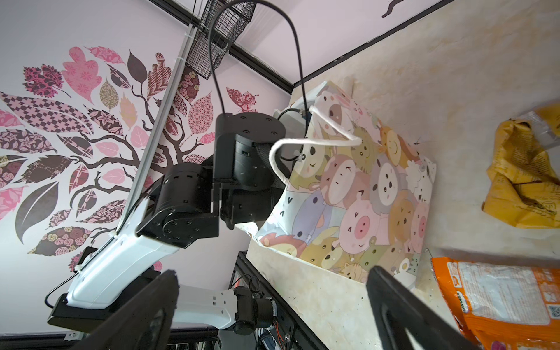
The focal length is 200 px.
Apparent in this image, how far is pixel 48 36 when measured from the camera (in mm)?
547

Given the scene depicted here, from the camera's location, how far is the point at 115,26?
0.619 meters

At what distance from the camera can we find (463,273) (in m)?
0.251

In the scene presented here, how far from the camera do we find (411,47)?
446mm

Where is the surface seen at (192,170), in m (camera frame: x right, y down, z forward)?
(-0.097, 0.005, 0.241)

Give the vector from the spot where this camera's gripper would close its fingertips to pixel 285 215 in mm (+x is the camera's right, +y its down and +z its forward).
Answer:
(13, -9, 83)

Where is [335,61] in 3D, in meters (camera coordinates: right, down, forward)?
(0.228, -0.347, 0.697)

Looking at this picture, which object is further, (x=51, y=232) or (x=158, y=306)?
(x=51, y=232)

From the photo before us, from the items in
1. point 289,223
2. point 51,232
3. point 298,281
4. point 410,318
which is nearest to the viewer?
point 410,318

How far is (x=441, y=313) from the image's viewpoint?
0.918 ft

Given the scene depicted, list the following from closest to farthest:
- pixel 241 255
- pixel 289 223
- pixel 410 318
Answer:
pixel 410 318
pixel 289 223
pixel 241 255

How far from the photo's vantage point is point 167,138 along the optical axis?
70.0 cm

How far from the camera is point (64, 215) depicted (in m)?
0.573

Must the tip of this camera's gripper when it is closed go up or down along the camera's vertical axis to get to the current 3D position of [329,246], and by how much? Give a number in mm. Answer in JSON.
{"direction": "down", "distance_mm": 29}

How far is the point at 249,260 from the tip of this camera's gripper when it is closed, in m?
0.711

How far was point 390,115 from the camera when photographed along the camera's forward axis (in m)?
0.440

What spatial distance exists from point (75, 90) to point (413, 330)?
851mm

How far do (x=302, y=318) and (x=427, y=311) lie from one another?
503mm

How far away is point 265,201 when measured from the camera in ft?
0.764

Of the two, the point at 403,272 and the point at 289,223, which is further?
the point at 403,272

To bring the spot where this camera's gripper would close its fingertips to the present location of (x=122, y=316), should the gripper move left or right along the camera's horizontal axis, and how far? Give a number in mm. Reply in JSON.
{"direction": "left", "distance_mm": 49}

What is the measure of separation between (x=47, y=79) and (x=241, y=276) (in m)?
0.830

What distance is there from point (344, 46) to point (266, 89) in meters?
0.366

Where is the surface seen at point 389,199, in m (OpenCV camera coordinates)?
(0.152, 0.041, 0.252)

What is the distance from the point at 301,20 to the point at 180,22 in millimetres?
440

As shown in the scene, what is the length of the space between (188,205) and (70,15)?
764 mm

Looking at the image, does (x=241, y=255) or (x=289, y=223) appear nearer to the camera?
(x=289, y=223)
